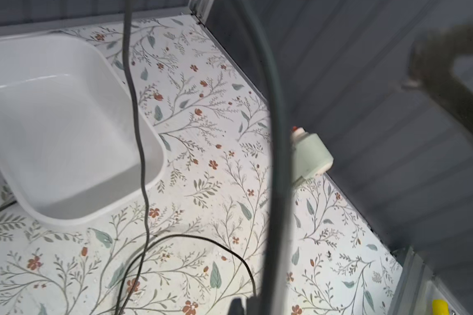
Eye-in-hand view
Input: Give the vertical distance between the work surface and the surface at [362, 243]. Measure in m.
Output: 0.000
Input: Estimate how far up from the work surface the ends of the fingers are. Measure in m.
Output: 0.283
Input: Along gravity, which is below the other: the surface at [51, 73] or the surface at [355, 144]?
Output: surface at [51, 73]
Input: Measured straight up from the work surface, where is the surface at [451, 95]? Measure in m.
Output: 0.349
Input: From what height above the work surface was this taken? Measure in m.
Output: 0.379
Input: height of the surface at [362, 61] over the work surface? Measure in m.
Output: 0.180
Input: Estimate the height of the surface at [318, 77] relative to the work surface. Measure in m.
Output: 0.099
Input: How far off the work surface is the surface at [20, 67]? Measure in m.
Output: 0.033
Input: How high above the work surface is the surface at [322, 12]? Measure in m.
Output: 0.187
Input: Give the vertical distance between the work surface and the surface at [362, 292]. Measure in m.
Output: 0.000
